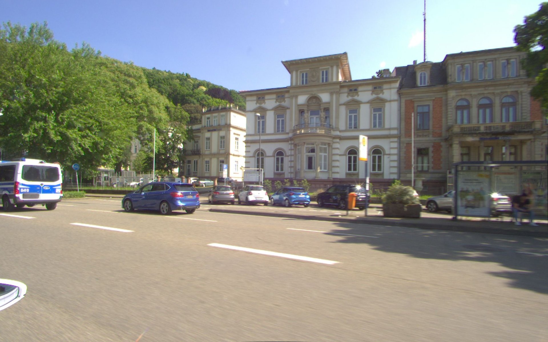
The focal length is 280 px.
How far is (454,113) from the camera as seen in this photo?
26814 millimetres

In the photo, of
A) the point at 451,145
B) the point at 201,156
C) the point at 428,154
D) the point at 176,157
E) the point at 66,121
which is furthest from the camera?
the point at 201,156

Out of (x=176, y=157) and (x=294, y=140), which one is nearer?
(x=294, y=140)

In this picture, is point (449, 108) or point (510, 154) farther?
point (449, 108)

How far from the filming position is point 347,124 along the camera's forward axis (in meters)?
30.5

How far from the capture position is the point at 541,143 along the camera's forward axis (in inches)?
894

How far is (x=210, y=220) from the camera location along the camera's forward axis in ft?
36.7

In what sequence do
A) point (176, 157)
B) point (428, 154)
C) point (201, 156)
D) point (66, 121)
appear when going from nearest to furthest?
point (66, 121)
point (428, 154)
point (176, 157)
point (201, 156)

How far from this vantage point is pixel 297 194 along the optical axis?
19765 millimetres

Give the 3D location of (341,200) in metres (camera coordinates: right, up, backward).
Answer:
(4.55, -1.58, -19.00)

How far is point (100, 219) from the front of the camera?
35.2 ft

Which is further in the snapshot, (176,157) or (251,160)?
(176,157)

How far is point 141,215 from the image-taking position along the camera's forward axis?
1254 cm

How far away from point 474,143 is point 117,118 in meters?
35.5

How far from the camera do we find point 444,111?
27.3m

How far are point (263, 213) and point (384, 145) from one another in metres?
19.8

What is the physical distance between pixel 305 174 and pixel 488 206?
18.6 m

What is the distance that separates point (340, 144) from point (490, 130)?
1354 cm

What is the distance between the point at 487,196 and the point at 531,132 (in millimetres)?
17401

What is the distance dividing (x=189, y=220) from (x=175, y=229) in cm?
257

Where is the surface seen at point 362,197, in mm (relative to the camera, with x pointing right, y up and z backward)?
(5673, -1342, -18150)

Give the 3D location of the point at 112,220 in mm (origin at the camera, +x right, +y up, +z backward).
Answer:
(-6080, -1584, -10495)

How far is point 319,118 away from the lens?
31485 mm
